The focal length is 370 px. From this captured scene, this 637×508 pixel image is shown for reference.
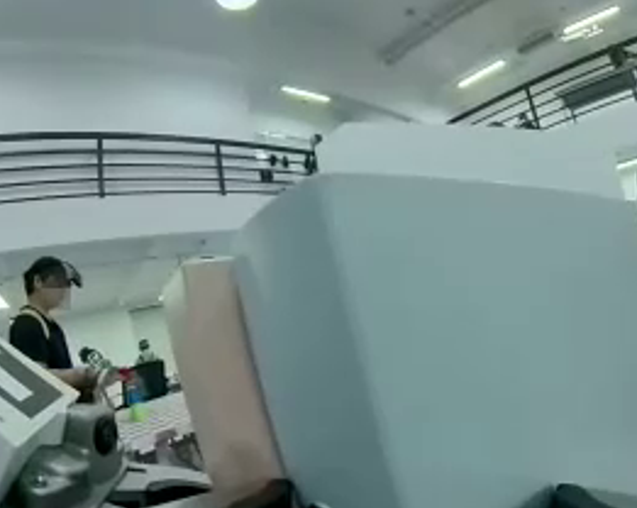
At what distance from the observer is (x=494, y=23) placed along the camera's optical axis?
5.990m

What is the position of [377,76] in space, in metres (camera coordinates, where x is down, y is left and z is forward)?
(-3.667, -1.061, 7.323)

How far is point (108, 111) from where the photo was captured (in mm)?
4415

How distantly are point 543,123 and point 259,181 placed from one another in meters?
4.166

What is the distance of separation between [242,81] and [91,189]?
279.2 cm

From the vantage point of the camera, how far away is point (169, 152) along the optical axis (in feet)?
15.506

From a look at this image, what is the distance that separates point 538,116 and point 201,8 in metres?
5.073

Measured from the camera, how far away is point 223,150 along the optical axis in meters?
5.229

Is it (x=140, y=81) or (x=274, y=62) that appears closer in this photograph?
(x=140, y=81)

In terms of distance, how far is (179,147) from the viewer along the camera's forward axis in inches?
190.60

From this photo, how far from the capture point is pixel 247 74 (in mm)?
5721

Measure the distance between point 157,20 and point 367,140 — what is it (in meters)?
3.419

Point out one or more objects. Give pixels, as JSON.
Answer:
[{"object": "pink box", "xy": [218, 365]}, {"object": "pale blue box", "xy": [462, 338]}]

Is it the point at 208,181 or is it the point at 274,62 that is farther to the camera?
the point at 274,62

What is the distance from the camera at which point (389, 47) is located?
6845mm

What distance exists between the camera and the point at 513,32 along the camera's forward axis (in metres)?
6.177

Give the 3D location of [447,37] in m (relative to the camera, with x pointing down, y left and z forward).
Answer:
(-4.295, -2.273, 6.478)
